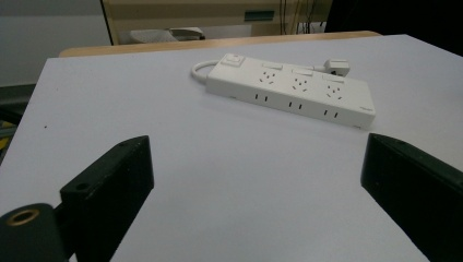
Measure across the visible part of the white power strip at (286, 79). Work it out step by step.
Real span: about 24.8 cm
Edges: (204, 62), (370, 98)
Apparent span = sqrt((370 - 204)^2 + (98 - 62)^2) = 170 px
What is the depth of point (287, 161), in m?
0.243
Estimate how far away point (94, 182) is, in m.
0.064
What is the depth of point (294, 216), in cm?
19.5
